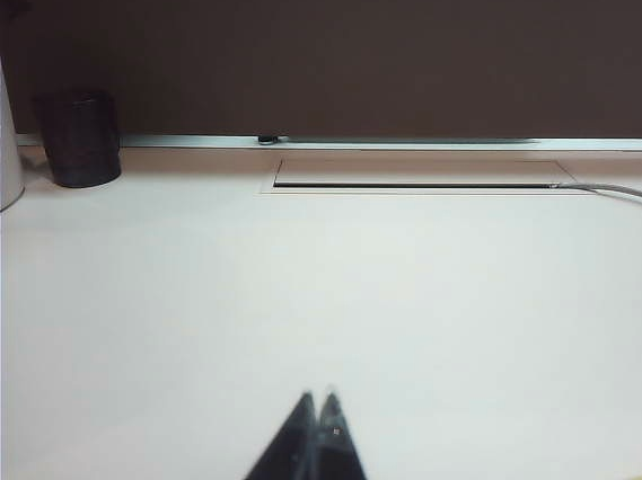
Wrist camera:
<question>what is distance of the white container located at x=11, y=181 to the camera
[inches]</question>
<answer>Roughly 21.7in</answer>
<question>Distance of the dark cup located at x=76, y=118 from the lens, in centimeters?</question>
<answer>Roughly 57.2cm</answer>
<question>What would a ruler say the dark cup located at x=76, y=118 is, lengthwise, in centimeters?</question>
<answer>Roughly 11.1cm</answer>
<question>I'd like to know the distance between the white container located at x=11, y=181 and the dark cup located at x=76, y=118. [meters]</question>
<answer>Roughly 0.094m</answer>
